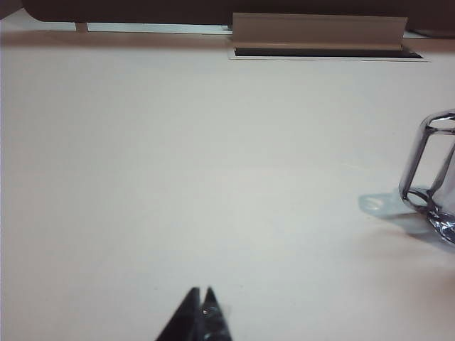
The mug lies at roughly two hundred seventy millimetres from the camera.
